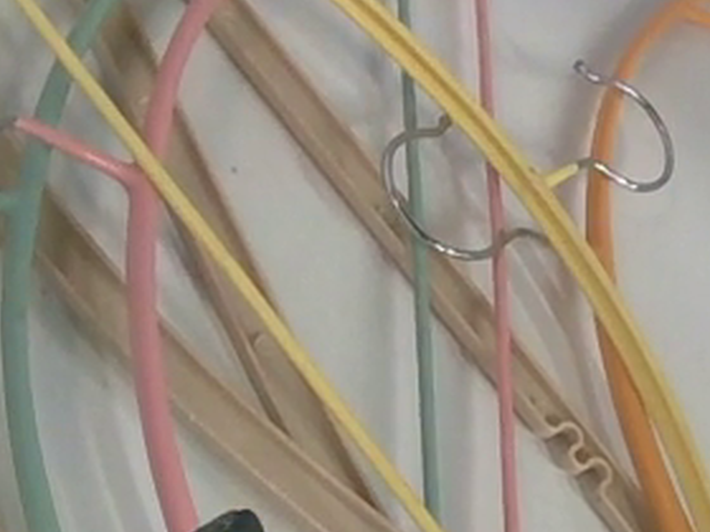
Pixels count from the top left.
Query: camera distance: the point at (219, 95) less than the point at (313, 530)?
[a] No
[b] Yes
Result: a
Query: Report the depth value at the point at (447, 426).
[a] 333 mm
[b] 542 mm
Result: a
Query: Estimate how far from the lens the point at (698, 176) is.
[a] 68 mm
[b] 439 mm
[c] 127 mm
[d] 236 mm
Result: b
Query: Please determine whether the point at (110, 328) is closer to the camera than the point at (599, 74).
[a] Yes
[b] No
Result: a
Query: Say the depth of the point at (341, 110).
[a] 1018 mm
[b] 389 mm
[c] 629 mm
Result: b
